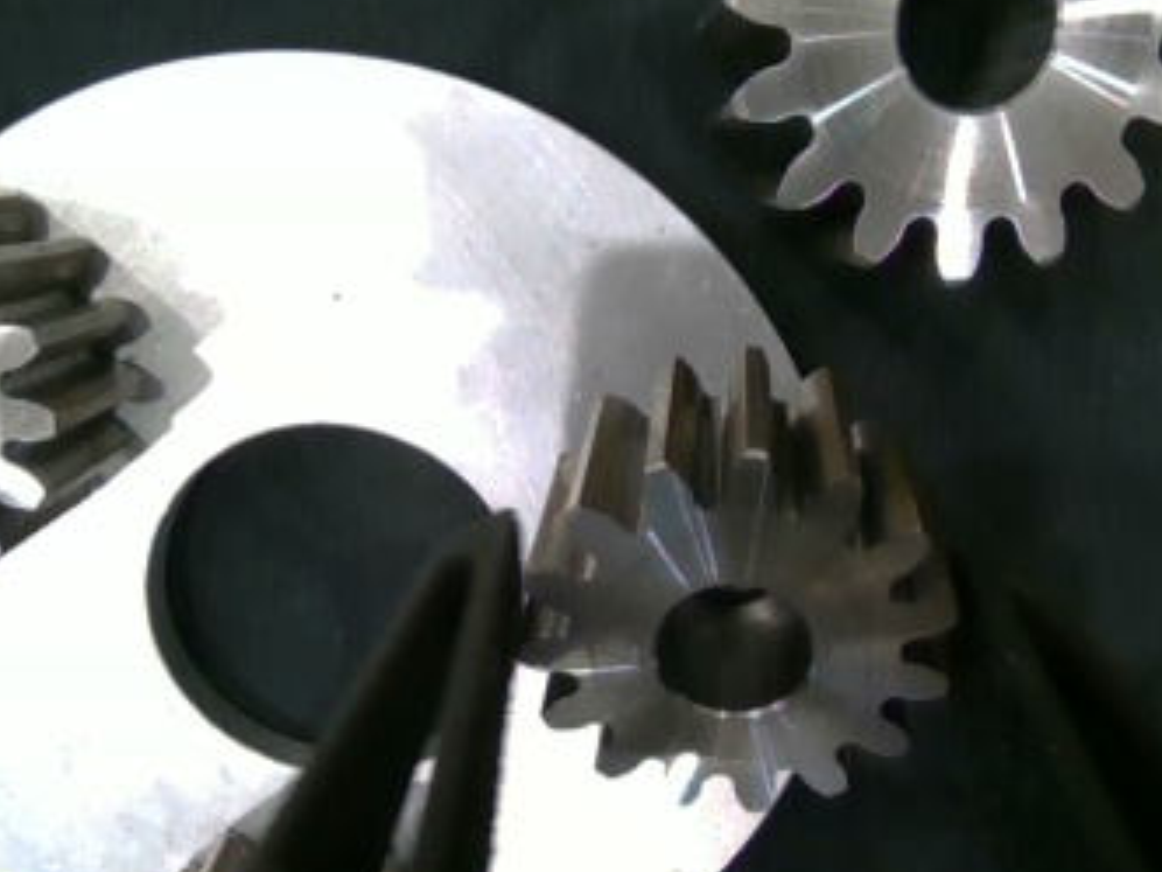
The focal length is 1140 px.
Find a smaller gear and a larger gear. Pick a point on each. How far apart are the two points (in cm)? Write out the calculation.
Smaller gear: pixel (726, 604), depth ≈ 11.4 cm
Larger gear: pixel (967, 92), depth ≈ 12.4 cm
Difference in the image plane ≈ 6.2 cm
Depth difference = 12.4 - 11.4 = 1.0 cm
Distance = sqrt(difference in the image plane^2 + depth difference^2) = sqrt(6.2^2 + 1.0^2) = 6.3 cm
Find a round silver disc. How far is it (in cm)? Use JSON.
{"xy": [187, 814], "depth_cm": 16.4}
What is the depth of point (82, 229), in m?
0.135
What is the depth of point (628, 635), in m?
0.109
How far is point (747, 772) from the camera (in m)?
0.116
